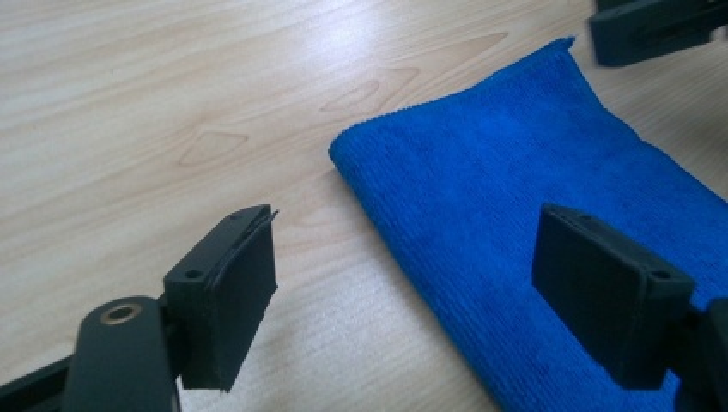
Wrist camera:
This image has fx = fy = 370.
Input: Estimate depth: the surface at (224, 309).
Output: I'd estimate 6.9 centimeters.
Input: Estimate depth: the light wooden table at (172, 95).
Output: I'd estimate 17.7 centimeters.
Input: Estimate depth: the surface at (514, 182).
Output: I'd estimate 16.6 centimeters.
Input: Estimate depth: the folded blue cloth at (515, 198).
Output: I'd estimate 16.2 centimeters.
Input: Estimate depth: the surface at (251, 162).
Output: I'd estimate 16.3 centimeters.
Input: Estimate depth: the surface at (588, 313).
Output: I'd estimate 7.9 centimeters.
